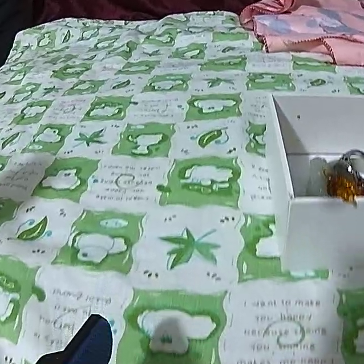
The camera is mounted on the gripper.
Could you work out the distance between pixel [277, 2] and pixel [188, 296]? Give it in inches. The distance is about 18.9 inches.
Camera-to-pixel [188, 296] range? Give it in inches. Looks like 6.0 inches.
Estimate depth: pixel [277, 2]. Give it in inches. About 18.7 inches.
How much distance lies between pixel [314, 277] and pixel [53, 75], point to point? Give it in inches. Roughly 14.9 inches.
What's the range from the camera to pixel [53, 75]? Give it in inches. That's 15.9 inches.
